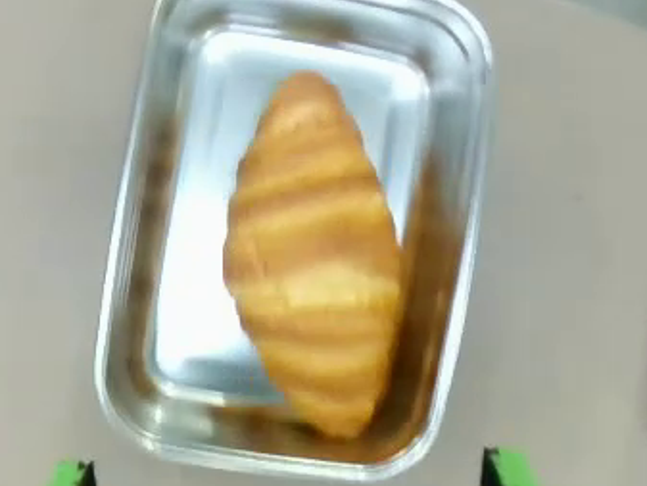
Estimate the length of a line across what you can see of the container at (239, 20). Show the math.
Physical size ~ 12.9 cm
Edge pixels: (119, 191), (475, 251)
Size in the image = sqrt((475 - 119)**2 + (251 - 191)**2) = 361 px
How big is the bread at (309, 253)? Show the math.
Physical size ~ 12.7 cm
Edge pixels: (261, 119), (370, 419)
Size in the image = sqrt((370 - 261)**2 + (419 - 119)**2) = 319 px
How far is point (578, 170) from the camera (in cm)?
30.1
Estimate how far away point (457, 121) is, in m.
0.261
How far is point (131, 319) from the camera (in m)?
0.272
